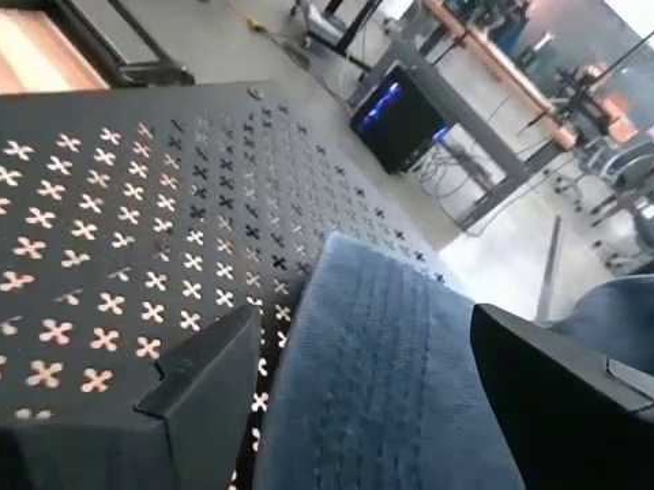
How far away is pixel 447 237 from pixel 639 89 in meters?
1.966

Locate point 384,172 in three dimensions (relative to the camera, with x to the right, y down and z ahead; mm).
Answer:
(365, -458, 2768)

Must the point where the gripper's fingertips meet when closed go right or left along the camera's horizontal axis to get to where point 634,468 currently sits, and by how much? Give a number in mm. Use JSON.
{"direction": "right", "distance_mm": 29}

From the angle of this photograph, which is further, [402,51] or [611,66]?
[611,66]

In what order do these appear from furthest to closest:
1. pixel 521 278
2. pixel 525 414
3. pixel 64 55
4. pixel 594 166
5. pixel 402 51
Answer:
pixel 594 166
pixel 521 278
pixel 402 51
pixel 64 55
pixel 525 414

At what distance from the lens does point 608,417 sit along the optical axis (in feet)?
0.201

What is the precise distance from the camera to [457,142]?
2968 mm

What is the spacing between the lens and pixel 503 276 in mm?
2905

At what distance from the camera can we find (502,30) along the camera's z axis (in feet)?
10.170

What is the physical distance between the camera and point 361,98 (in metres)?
2.959

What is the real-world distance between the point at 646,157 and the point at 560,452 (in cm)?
419.2

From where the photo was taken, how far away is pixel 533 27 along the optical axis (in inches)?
128.40

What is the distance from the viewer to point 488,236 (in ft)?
10.360

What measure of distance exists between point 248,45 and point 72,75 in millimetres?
2572

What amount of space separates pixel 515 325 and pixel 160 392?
0.222 ft

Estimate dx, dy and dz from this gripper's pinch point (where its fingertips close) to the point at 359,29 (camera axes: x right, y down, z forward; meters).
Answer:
(0.221, -1.582, 3.063)

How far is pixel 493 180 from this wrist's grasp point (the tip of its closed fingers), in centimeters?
309.0

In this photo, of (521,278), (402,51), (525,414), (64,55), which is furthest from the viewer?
(521,278)

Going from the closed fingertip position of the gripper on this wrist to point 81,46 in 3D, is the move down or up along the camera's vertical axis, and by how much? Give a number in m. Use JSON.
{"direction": "up", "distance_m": 0.209}

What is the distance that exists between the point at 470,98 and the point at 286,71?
1240 mm

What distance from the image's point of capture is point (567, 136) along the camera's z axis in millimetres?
2490

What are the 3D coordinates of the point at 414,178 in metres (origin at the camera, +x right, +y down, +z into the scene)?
(0.596, -0.447, 2.980)

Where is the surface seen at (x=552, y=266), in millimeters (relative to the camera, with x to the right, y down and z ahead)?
(1851, 173, 3584)

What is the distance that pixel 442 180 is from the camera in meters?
3.052

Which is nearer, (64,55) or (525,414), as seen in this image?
(525,414)

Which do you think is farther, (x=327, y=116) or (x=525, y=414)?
(x=327, y=116)

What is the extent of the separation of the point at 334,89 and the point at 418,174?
0.835m
